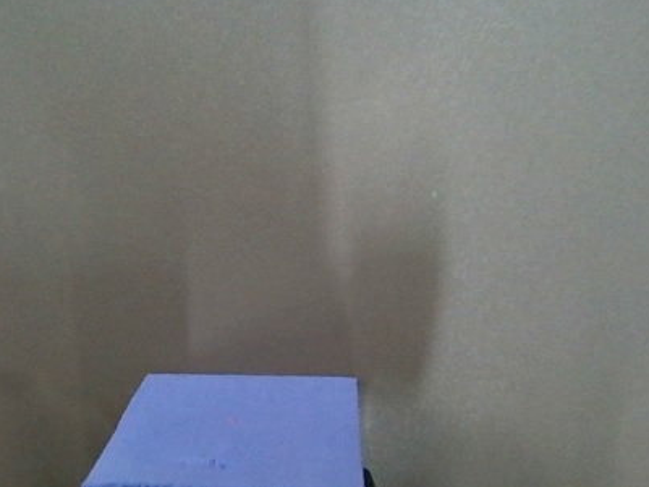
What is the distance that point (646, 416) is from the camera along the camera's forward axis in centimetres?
17.9

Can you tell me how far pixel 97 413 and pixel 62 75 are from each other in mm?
96

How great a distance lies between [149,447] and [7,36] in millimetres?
114

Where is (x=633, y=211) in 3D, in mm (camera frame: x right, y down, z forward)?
(80, -8, 170)

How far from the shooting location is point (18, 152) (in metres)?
0.167

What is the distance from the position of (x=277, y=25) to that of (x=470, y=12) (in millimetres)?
48

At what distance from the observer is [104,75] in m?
0.164

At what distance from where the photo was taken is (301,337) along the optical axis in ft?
0.575

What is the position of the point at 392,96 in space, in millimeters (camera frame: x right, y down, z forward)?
(17, -38, 166)

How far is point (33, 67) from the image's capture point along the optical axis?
164mm

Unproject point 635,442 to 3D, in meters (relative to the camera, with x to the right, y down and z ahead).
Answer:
(0.088, 0.056, 0.180)

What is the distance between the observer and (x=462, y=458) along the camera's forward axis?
0.181 meters

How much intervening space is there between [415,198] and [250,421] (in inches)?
2.85

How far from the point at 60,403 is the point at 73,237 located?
0.051 m

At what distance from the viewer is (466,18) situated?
0.163 m

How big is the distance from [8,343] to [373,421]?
10.9 cm

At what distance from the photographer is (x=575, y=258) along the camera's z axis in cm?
17.2

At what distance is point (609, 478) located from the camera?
18.2cm
